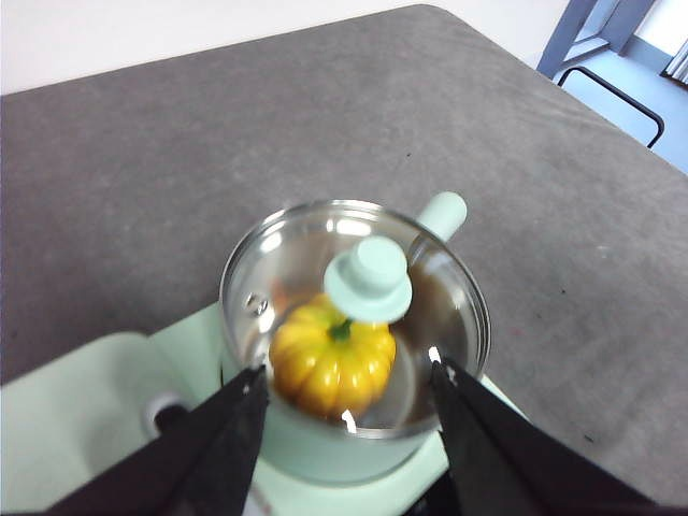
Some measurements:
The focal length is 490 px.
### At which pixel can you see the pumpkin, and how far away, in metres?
(331, 357), 0.299 m

